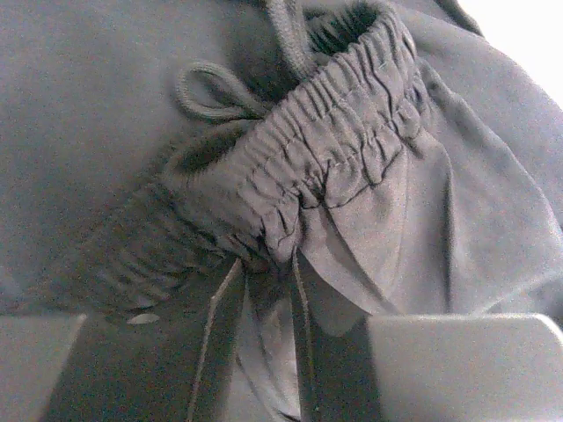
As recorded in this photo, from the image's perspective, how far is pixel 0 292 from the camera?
125 millimetres

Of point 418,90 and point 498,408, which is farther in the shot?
point 418,90

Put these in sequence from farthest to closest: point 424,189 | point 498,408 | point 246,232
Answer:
1. point 424,189
2. point 246,232
3. point 498,408

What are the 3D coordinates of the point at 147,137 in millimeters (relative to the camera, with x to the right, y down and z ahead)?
(-51, -30, 131)

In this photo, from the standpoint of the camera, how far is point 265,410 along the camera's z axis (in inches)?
6.01

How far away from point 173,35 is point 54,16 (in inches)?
1.58

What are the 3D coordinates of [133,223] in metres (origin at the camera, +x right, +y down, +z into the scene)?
(-0.053, 0.003, 0.122)

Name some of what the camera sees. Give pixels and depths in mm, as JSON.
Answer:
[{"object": "elastic waistband", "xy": [334, 149], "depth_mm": 119}, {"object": "drawstring", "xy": [219, 92], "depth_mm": 129}]

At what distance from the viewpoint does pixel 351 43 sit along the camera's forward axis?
12.2 cm

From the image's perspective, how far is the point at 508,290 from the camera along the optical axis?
15.5cm

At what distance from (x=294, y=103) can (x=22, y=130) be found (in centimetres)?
10.0

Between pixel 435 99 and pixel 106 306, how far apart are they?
0.500 ft

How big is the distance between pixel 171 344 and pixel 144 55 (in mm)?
112

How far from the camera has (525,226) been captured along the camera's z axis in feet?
0.49

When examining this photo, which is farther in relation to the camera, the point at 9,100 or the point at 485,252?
the point at 485,252

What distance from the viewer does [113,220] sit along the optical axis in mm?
122

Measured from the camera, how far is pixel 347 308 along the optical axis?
0.08 meters

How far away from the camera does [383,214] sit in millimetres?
134
